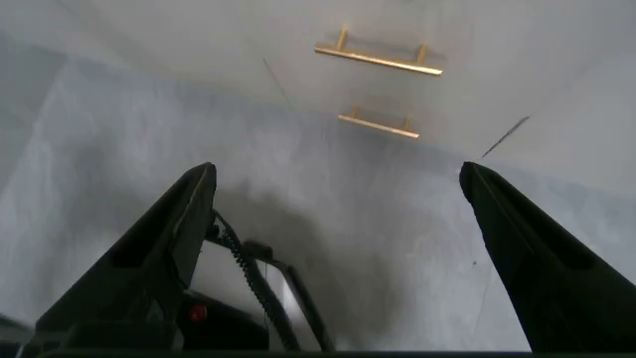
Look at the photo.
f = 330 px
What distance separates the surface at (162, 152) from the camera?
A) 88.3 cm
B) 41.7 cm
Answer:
A
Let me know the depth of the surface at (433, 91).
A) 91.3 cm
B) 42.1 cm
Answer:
B
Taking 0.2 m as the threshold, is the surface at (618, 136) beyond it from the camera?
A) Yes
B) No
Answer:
A
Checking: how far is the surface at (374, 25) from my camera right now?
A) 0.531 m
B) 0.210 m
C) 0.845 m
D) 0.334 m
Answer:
D
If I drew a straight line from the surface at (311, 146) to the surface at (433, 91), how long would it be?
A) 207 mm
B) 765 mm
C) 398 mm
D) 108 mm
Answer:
C
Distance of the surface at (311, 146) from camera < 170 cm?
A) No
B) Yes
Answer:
B
